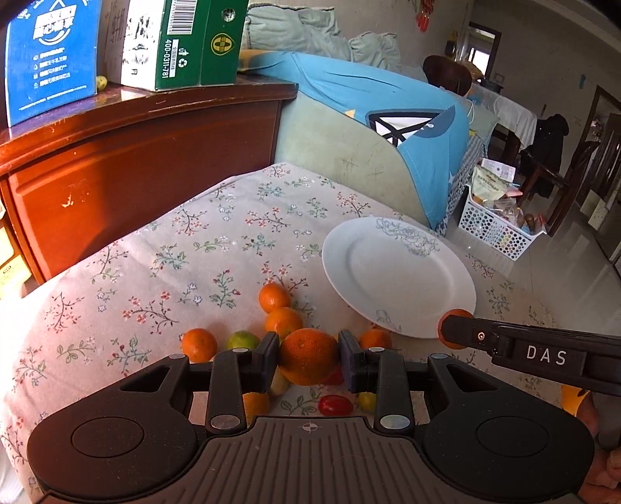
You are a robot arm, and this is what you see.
the spot at pixel (x=511, y=116) camera range (millimetres): 1658
Distance (the spot at pixel (x=511, y=116), the spot at pixel (x=187, y=315)) (millimetres): 2541
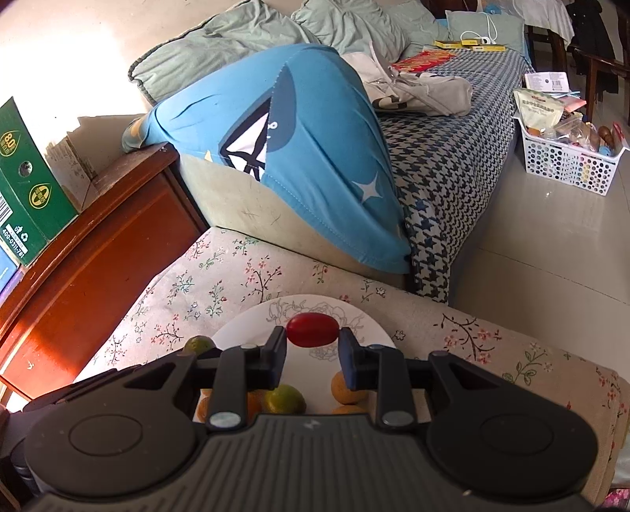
the spot at pixel (x=315, y=418) camera range (millimetres): 57
Distance (the spot at pixel (x=315, y=418), the spot at pixel (x=363, y=364)) (millimetres): 41
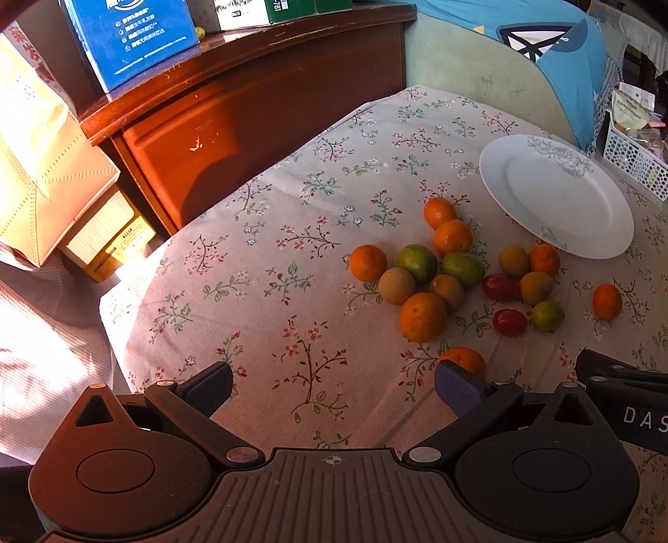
the spot at pixel (x=434, y=504) camera range (millimetres): 45
Distance (the spot at pixel (x=434, y=504), the spot at pixel (x=228, y=270)) (millimetres): 265
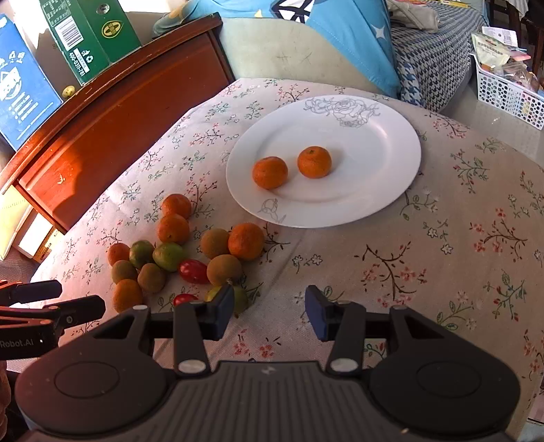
the spot at pixel (x=361, y=45) camera range (millimetres): 258
Distance (the spot at pixel (x=317, y=322), the spot at pixel (x=357, y=228)) (millimetres): 119
